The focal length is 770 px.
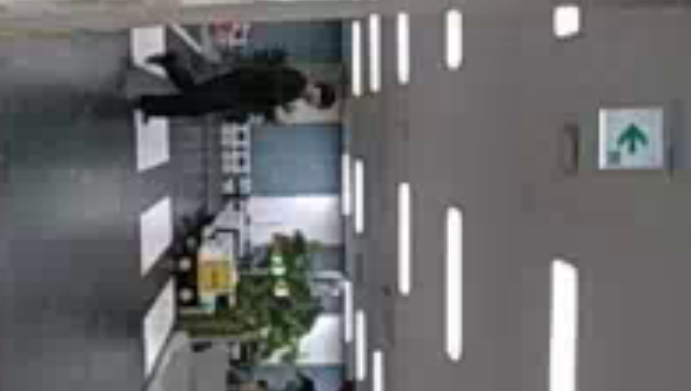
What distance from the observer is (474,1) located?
104.97 inches

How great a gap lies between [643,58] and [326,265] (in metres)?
8.460

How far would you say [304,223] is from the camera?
37.811 ft

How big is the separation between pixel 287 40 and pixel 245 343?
228.08 inches

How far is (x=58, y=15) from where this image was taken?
238.0 cm

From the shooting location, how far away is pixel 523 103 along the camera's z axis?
489.5 centimetres

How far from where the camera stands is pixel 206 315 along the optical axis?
8.889m

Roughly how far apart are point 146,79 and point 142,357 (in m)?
2.584

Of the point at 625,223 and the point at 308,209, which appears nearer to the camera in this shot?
the point at 625,223

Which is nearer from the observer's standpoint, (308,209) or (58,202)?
(58,202)

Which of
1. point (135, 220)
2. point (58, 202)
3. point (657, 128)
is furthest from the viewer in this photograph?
point (135, 220)

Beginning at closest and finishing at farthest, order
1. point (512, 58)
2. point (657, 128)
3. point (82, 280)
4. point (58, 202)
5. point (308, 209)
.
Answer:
point (657, 128), point (58, 202), point (82, 280), point (512, 58), point (308, 209)

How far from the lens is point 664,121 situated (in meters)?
3.115

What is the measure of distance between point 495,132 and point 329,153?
611.0cm

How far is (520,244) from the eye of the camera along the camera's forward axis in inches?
197.18

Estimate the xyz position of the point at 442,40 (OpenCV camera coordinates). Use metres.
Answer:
(0.809, -1.357, 6.956)

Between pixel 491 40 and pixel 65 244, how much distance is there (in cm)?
320.0

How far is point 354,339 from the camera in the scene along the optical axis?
1100.6 cm

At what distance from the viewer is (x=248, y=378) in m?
10.224

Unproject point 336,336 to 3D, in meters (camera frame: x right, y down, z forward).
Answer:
(-0.167, 2.022, 11.124)

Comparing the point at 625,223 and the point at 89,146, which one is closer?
the point at 625,223

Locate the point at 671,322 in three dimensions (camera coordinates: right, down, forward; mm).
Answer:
(1233, 493, 3238)

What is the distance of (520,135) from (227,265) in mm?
4707
